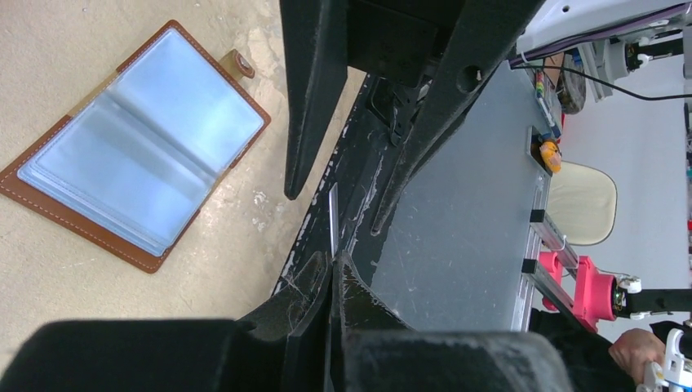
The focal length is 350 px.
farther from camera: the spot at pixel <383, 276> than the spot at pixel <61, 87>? Yes
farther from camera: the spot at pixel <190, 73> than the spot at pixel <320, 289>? Yes
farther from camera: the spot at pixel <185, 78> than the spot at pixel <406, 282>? No
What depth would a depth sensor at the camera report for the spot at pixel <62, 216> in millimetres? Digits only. 215
